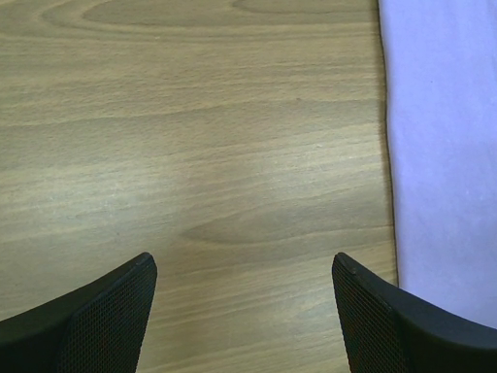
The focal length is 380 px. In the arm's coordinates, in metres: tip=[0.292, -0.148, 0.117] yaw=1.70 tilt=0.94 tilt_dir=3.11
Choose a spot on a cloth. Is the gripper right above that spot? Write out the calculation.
Cloth: at (474, 45)
Spot straight below the gripper: (216, 251)
Offset right in the image ≈ 0.194 m
Offset up in the image ≈ 0.153 m
Image right, in the arm's axes = (cos(yaw), sin(yaw)) = (cos(1.70), sin(1.70)) = (-0.129, 0.992)
Image up, in the arm's axes = (-sin(yaw), cos(yaw)) = (-0.992, -0.129)
Move = offset right · image right + offset up · image up = 0.194 · (-0.129, 0.992) + 0.153 · (-0.992, -0.129) = (-0.177, 0.173) m
New position = tip + move = (0.292, -0.148) + (-0.177, 0.173) = (0.115, 0.025) m
Distance to move = √((-0.177)² + 0.173²) = 0.248 m
Lined up (within 0.02 m)? 0.248 ≥ 0.02, so no
